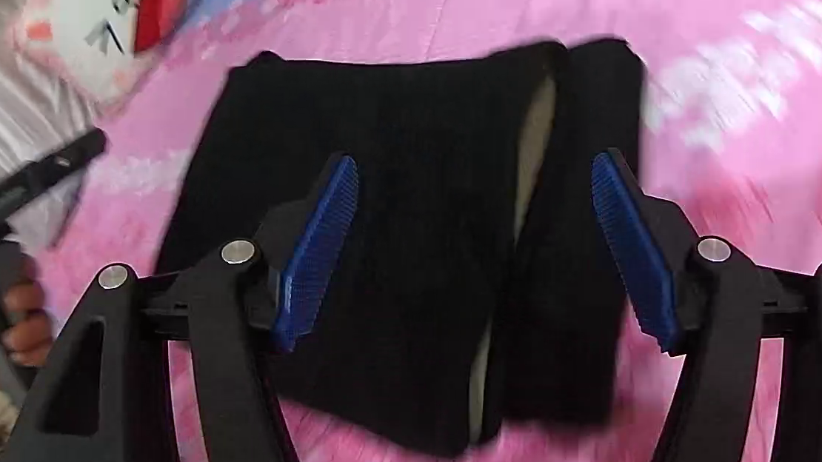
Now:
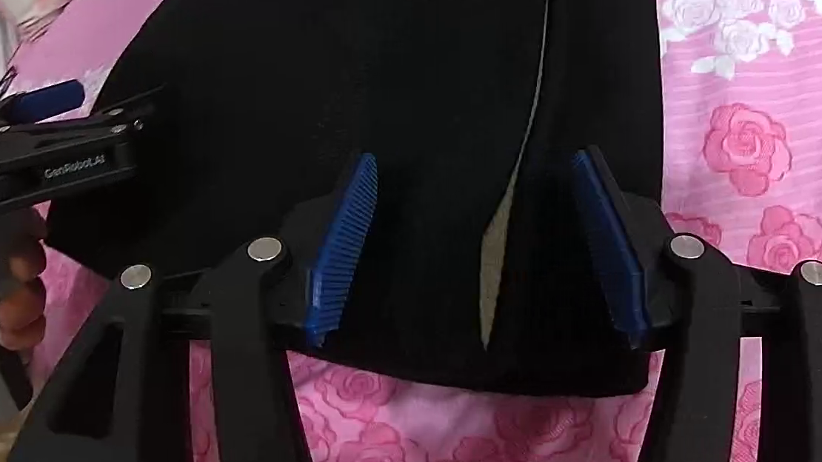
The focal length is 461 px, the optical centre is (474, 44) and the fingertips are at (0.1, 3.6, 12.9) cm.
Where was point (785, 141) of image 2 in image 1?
[768, 211]
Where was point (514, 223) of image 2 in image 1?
[503, 307]
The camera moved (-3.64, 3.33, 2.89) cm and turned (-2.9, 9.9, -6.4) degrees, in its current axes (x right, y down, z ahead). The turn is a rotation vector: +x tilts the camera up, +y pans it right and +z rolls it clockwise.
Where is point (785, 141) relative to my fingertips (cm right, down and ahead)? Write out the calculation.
Match in image 1: (768, 211)
Lens distortion: significant, but it mostly cancels in the depth
With the camera's turn undone = (768, 211) rotated by (2.9, -9.9, 6.4) degrees = (646, 197)
Disparity in x = 646 - 785 = -139 px
Pixels from centre = 646 - 474 = 172 px
Depth = (focal length * move right - pixels from centre * move ahead) / disparity = (461 * (-3.64) - 172 * 2.89) / (-139) = (-1678.04 - 497.08) / (-139) = -2175.12 / (-139) = 15.6 cm
Right of the camera ~ 12.9 cm
Down from the camera ~ 4.0 cm
From the fingertips = (right, down, depth) - fingertips = (12.9, 4.0, 15.6) - (0.1, 3.6, 12.9) = (12.8, 0.4, 2.7) cm
Would closing now pinch that exact spot? no
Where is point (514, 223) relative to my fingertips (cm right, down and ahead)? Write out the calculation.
Match in image 1: (503, 307)
Lens distortion: significant, but it mostly cancels in the depth
With the camera's turn undone = (503, 307) rotated by (2.9, -9.9, 6.4) degrees = (396, 276)
Disparity in x = 396 - 514 = -118 px
Pixels from centre = 396 - 474 = -78 px
Depth = (focal length * move right - pixels from centre * move ahead) / disparity = (461 * (-3.64) - (-78) * 2.89) / (-118) = (-1678.04 - (-225.42)) / (-118) = -1452.62 / (-118) = 12.3 cm
Right of the camera ~ 1.1 cm
Down from the camera ~ 5.1 cm
From the fingertips = (right, down, depth) - fingertips = (1.1, 5.1, 12.3) - (0.1, 3.6, 12.9) = (1.0, 1.5, -0.6) cm
Would closing now pinch that exact spot? maybe
